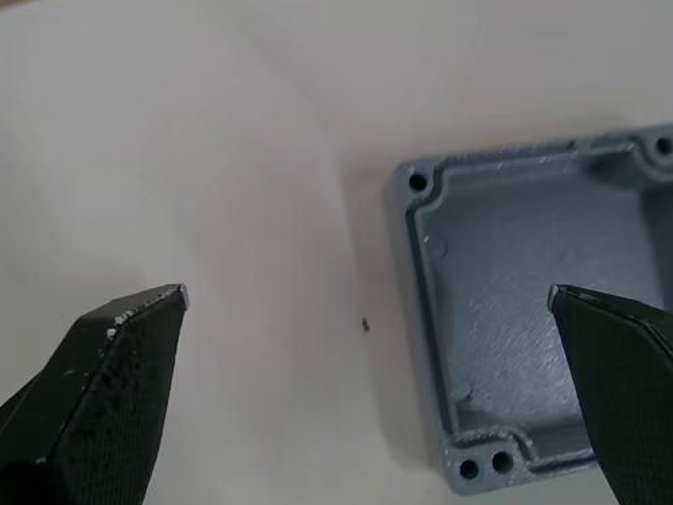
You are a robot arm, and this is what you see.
Could you estimate how far pixel [614, 169] is from the camera? About 0.13 m.
Could you estimate how far the lid @ [570, 302] is from the camera? About 0.10 m.
Could you estimate how far pixel [415, 418] is from the camera? About 0.13 m.
Could you estimate how far pixel [482, 457] is from the camera? About 0.11 m.
Could you estimate how far pixel [428, 372] is from the camera? About 0.12 m.
Could you estimate how far pixel [82, 465] is from the camera? About 0.06 m.
Is pixel [458, 411] more distant from the camera than 0.3 m? no
